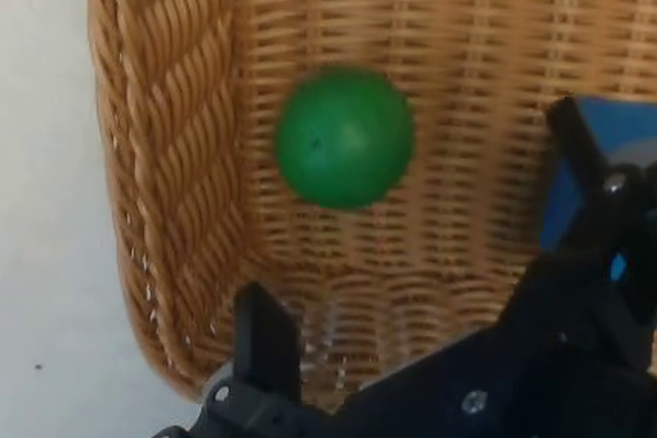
Input: Could you tell me the width of the green ball?
1. 45 mm
2. 12 mm
3. 86 mm
4. 23 mm
Output: 1. 45 mm
Input: Tell me how far into the scene the basket sits, measured from the camera.
1. 588 mm
2. 146 mm
3. 73 mm
4. 293 mm
Output: 4. 293 mm
Input: distance from camera to the green ball?
1. 565 mm
2. 291 mm
Output: 2. 291 mm
